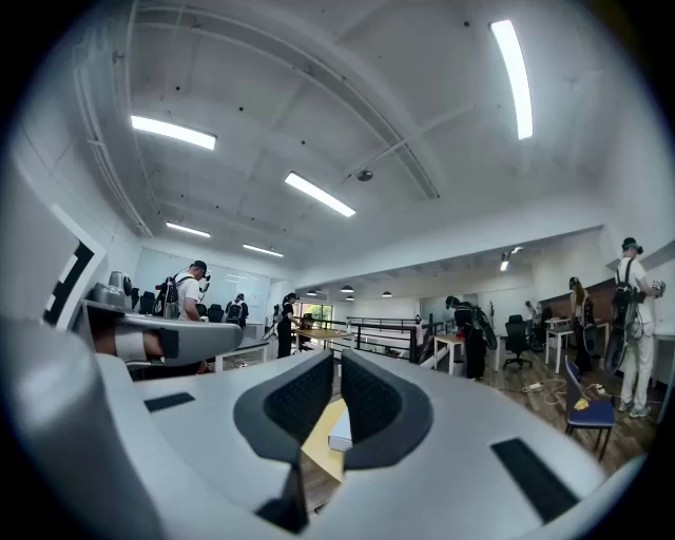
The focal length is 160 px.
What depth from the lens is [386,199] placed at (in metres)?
3.291

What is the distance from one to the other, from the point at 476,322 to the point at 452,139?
9.421ft

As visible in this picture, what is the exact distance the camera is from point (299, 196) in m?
3.427

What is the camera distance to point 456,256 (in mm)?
2328

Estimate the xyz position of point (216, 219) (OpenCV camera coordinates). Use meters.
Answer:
(-3.793, -1.586, 4.049)

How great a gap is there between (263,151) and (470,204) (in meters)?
3.779

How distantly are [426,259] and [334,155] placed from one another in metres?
2.453

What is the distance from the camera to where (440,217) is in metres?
2.633

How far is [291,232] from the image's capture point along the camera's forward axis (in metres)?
5.038

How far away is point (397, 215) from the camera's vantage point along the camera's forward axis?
338.7 cm

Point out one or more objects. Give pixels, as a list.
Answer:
- folder (340, 428)

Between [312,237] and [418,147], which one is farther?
[312,237]

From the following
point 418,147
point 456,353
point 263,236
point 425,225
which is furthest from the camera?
point 263,236

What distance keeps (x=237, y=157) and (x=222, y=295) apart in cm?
406.0

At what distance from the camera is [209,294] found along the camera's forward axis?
13.644 feet

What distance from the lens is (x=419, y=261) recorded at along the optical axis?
2.810 m

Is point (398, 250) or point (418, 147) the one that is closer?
point (418, 147)

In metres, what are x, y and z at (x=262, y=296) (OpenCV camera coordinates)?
(-2.738, 0.892, 5.213)
